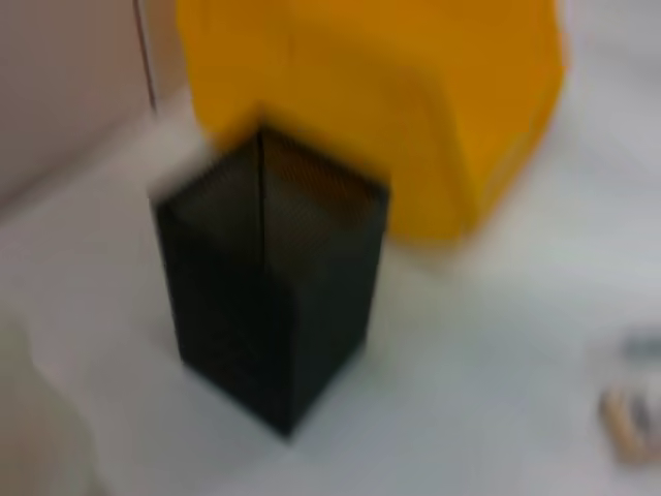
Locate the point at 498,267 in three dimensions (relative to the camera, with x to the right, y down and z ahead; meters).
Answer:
(0.105, 0.010, 0.379)

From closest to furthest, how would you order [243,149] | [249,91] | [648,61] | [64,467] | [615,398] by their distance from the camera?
[64,467], [243,149], [615,398], [249,91], [648,61]

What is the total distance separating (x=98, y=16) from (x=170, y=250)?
203 mm

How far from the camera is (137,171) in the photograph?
41.3cm

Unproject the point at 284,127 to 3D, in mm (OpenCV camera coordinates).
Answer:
(-17, -54, 275)

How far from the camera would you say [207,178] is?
0.851ft

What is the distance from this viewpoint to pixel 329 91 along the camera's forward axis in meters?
0.342

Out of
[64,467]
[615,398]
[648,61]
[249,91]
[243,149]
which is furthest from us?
[648,61]

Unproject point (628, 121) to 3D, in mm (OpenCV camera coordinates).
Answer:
(232, -99, 484)

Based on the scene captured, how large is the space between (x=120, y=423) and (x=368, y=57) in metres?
0.212

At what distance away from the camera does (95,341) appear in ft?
1.077

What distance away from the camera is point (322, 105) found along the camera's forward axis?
0.352 meters

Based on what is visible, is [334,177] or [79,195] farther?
[79,195]

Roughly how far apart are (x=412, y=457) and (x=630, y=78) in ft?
1.282

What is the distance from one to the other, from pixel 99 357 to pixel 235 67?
0.602ft

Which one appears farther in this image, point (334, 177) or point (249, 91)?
point (249, 91)

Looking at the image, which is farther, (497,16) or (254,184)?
(497,16)

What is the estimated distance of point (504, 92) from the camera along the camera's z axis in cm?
41.0

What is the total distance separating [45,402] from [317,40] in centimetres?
21.1

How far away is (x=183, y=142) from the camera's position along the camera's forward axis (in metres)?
0.436

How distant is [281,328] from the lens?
24.2 centimetres

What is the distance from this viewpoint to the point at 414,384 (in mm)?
324

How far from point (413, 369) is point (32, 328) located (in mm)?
200
